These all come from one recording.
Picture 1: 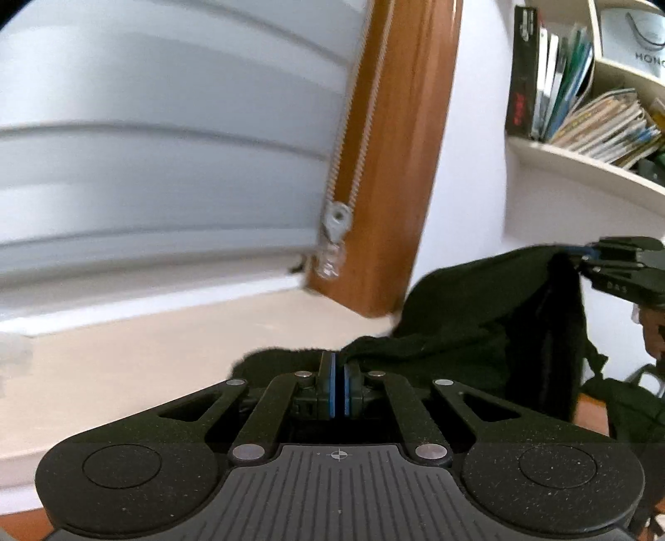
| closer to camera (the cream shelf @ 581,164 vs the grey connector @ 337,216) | grey connector |
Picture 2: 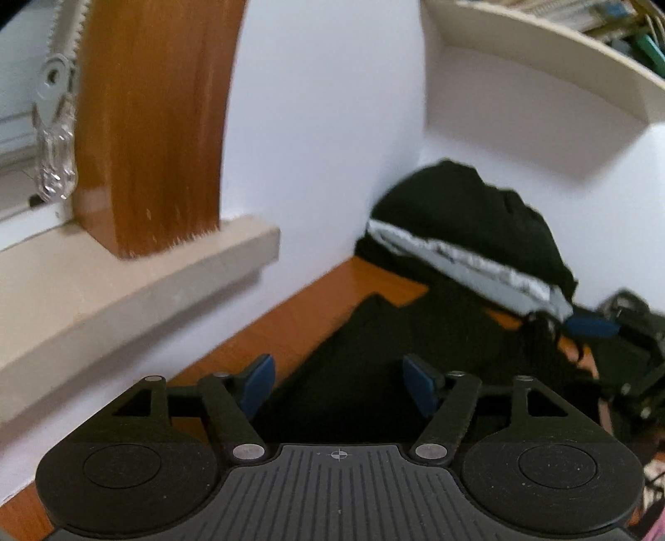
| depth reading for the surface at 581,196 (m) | 0.529 |
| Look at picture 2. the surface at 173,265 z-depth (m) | 0.152 |
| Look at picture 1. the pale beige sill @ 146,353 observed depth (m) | 0.211 |
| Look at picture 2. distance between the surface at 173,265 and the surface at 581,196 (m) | 0.762 |
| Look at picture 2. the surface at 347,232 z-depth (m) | 0.437 |
